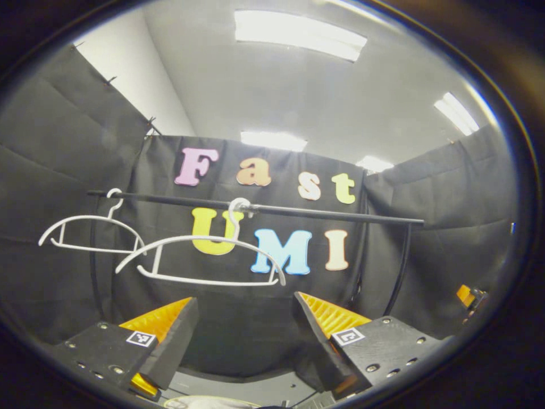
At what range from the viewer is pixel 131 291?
799 millimetres

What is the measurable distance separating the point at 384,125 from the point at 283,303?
2.831m

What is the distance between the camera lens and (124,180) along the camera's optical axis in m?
0.953

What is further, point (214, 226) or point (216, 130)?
point (216, 130)

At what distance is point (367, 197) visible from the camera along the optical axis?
1.140m

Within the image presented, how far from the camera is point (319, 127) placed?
2.699 m

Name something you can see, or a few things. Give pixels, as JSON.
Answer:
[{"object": "black rail", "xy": [323, 213]}]

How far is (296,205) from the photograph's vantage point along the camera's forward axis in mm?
1128

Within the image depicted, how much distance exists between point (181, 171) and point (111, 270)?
95.6cm

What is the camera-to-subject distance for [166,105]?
1.820 m

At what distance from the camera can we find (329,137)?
290.1 cm

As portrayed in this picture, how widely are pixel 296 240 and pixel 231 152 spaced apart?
0.768 meters

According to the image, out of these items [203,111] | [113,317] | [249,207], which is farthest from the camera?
[203,111]

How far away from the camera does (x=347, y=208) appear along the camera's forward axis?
3.857 ft

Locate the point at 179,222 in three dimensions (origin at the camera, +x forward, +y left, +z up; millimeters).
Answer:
(1011, 571, -127)

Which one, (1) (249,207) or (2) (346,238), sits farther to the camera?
(2) (346,238)

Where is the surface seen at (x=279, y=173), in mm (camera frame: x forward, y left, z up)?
(1153, -49, 225)

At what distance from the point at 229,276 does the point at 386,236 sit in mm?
1079
